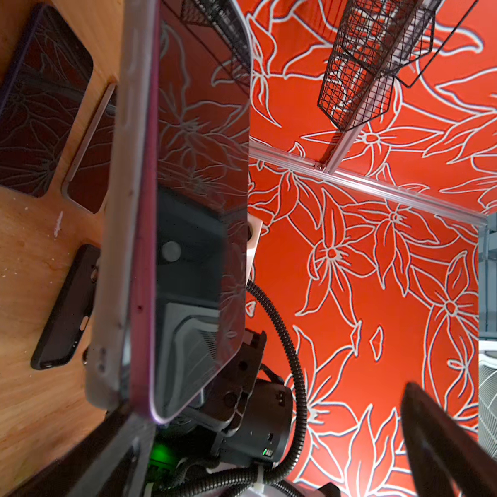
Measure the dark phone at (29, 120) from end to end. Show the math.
Physical span ≈ 14.7 cm
Edges: (4, 186), (68, 25)
Span in pixels = √((68 - 4)² + (186 - 25)²) = 173 px
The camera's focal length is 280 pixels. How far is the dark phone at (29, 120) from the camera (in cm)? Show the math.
Distance = focal length · physical span / span in pixels = 280 · 14.7 / 173 = 23.8 cm
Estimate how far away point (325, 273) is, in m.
0.82
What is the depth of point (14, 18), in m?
0.21
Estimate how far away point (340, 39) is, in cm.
43.1
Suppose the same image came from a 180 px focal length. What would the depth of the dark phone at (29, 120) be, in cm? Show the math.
Distance = focal length · physical span / span in pixels = 180 · 14.7 / 173 = 15.3 cm
